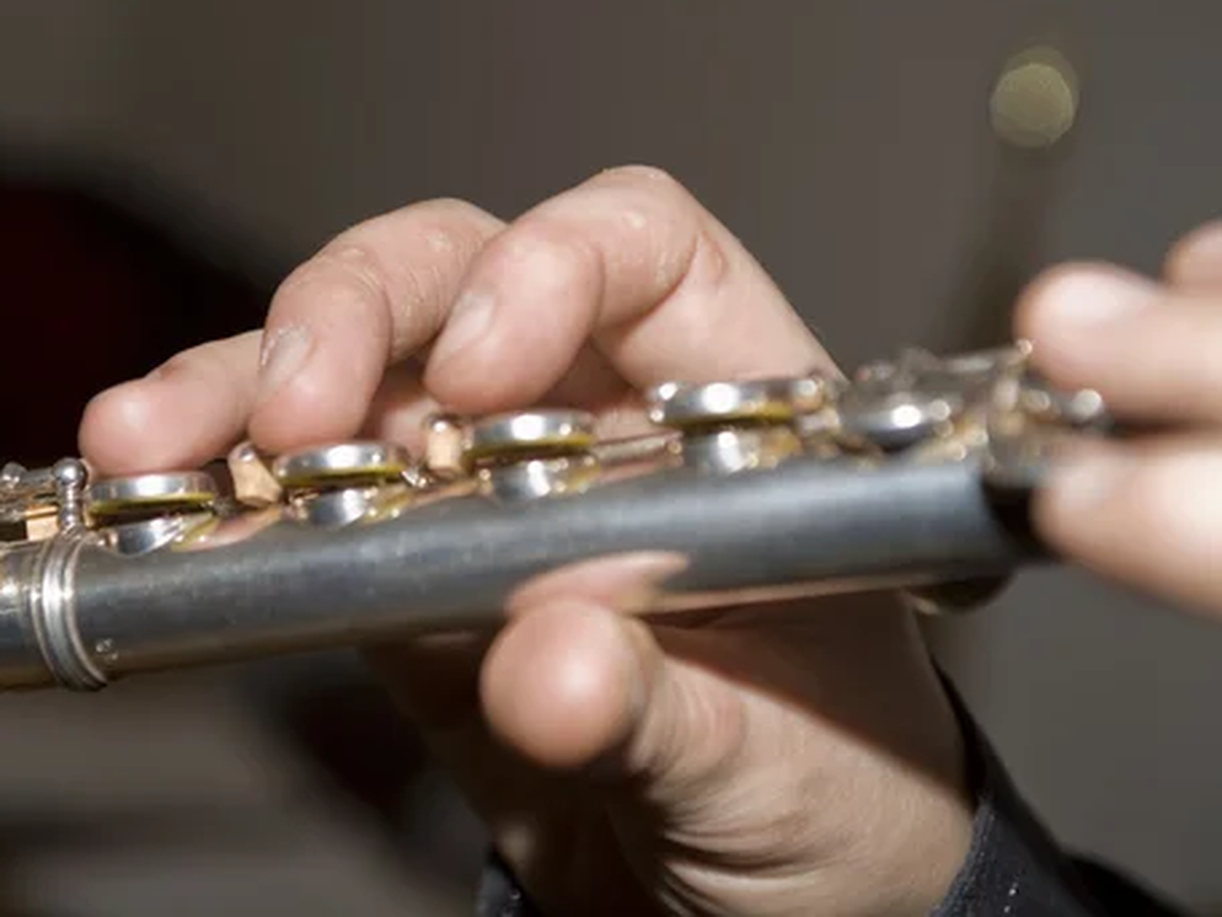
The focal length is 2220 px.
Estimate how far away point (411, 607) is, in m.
0.32
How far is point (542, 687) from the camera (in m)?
0.31
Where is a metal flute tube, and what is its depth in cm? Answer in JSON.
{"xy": [548, 542], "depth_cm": 31.6}
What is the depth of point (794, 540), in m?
0.30
